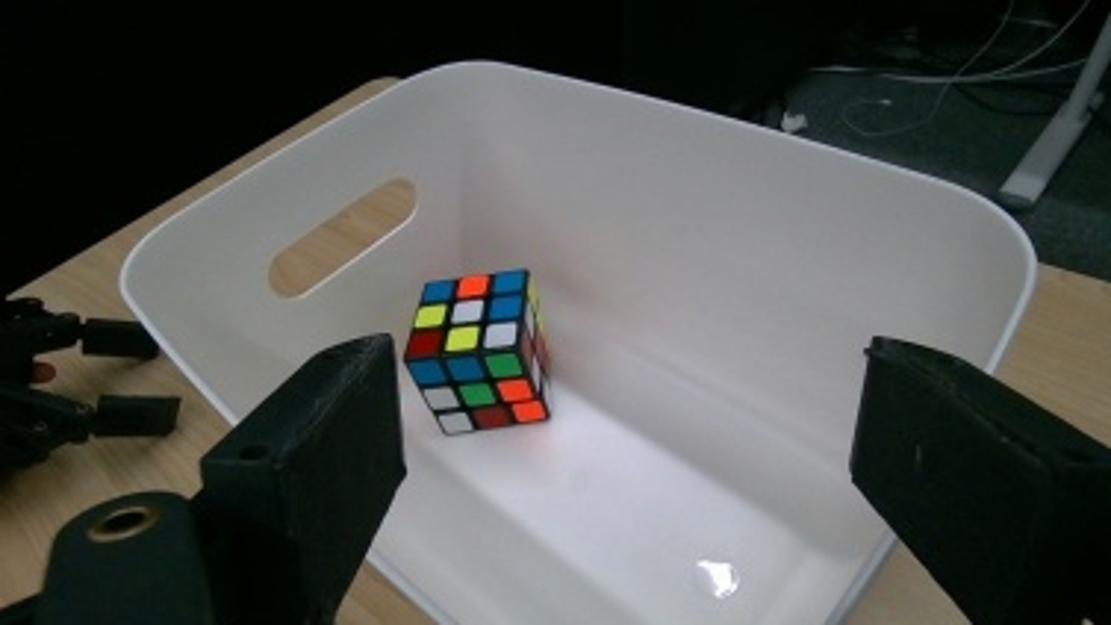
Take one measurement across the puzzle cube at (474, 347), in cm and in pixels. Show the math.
Real size ≈ 7.9 cm
Edges: (463, 275), (487, 430)
Size in pixels = √((487 − 463)² + (430 − 275)²) = 157 px
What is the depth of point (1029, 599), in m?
0.07
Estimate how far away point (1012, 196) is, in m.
1.29
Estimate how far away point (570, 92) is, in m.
0.27
